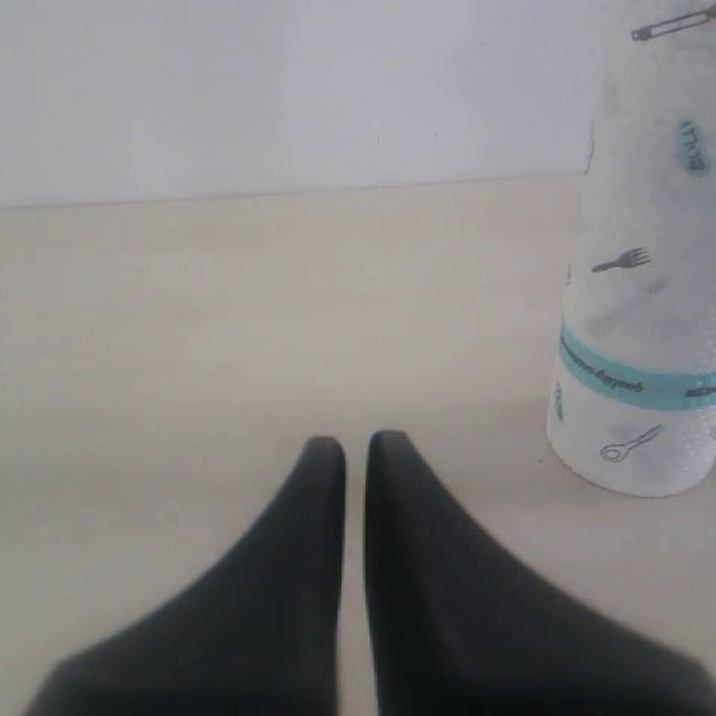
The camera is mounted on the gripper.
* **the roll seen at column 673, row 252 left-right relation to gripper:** right
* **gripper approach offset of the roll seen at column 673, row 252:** 173 mm
